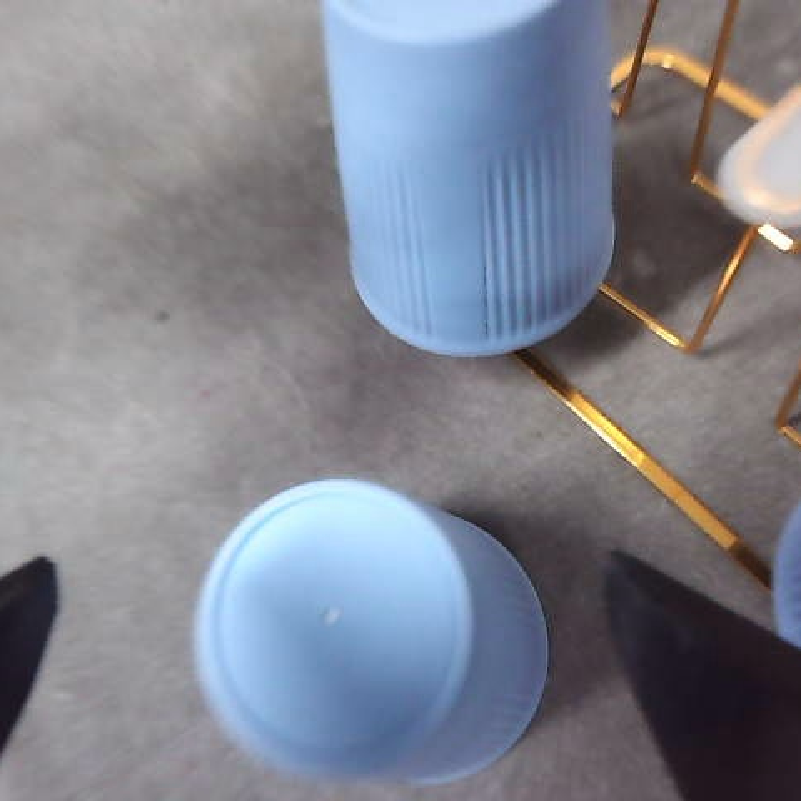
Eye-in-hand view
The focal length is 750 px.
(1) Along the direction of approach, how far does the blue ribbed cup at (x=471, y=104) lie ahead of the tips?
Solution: 0.061 metres.
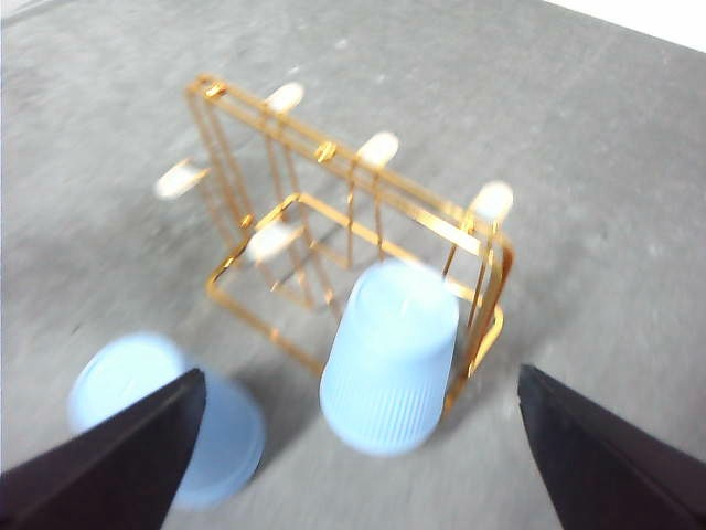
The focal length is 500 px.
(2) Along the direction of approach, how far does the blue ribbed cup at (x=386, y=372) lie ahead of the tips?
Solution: 0.107 metres.
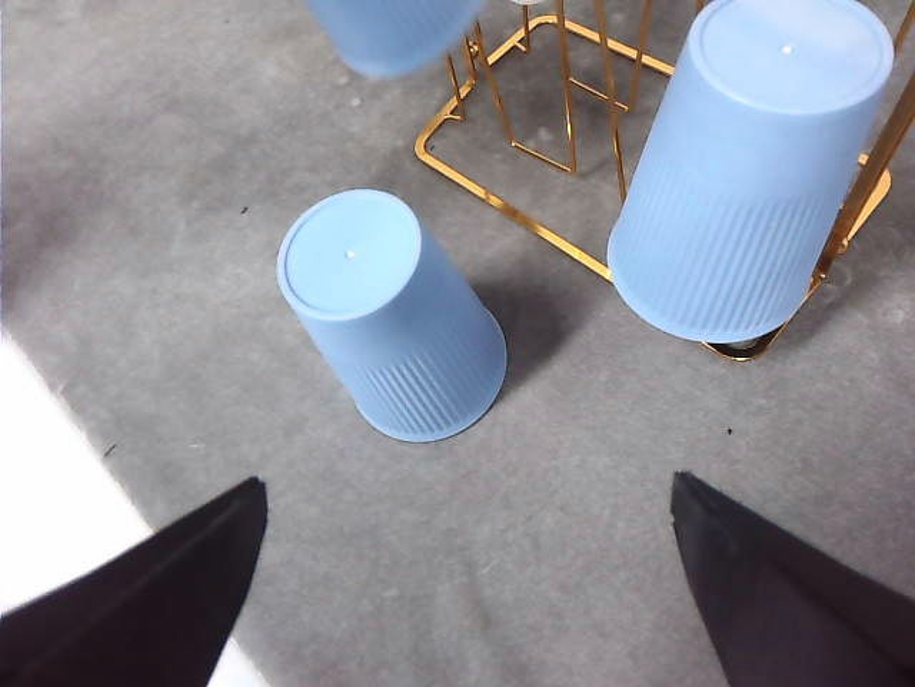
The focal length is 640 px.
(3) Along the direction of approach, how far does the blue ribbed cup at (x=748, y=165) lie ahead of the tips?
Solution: 0.091 metres.
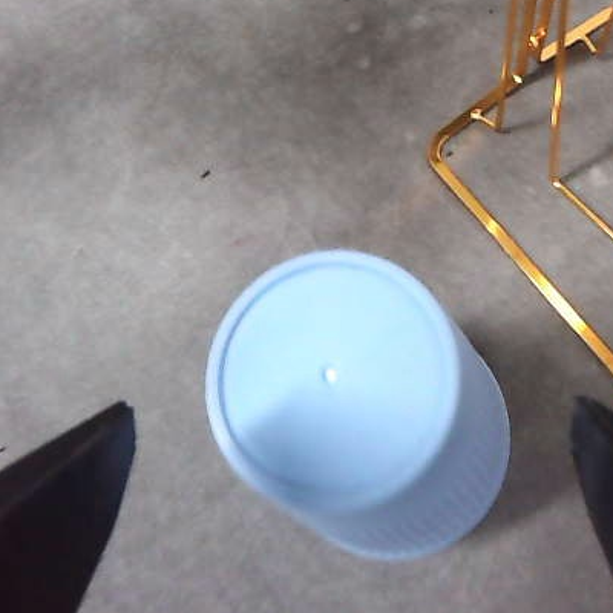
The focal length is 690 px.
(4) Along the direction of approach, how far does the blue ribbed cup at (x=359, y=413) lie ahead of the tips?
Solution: 0.033 metres.
